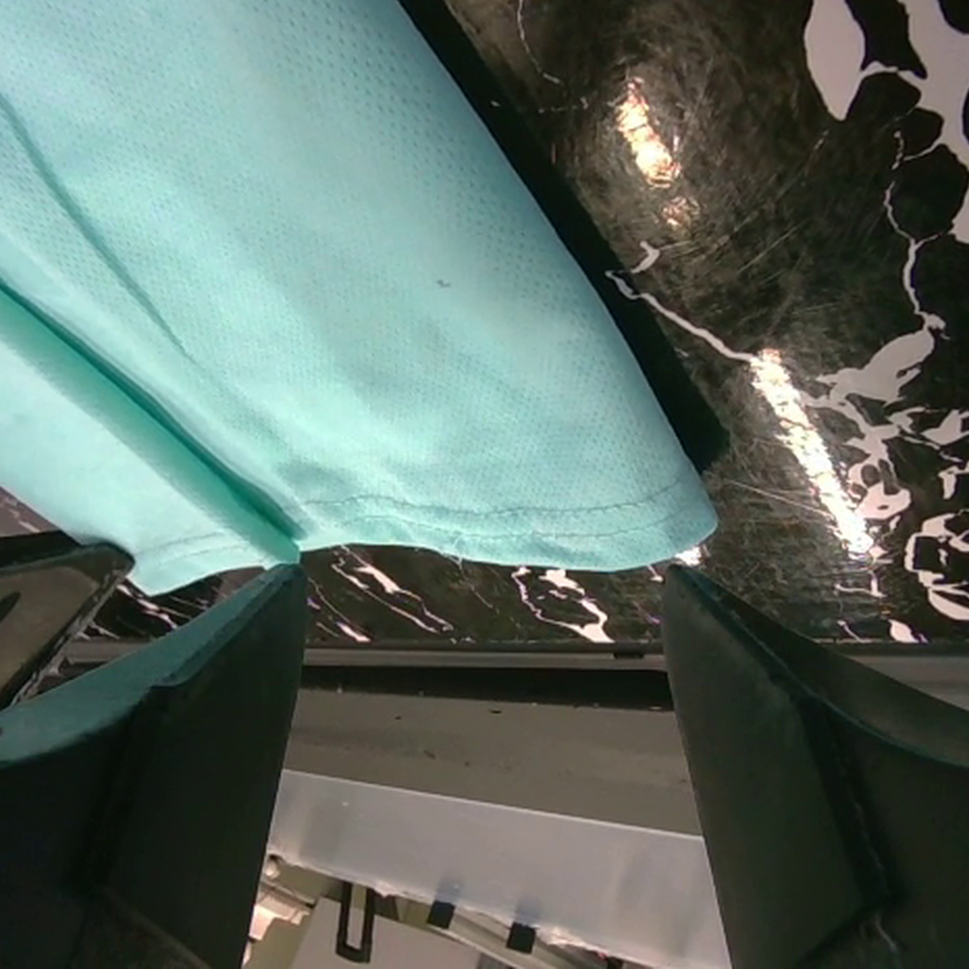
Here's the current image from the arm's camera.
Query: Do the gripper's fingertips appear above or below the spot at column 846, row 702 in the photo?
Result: Above.
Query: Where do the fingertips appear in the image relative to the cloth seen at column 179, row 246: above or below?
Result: Below.
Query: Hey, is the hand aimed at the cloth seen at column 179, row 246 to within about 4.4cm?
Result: No.
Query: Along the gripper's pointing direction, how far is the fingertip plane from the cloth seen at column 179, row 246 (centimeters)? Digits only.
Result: 5.6
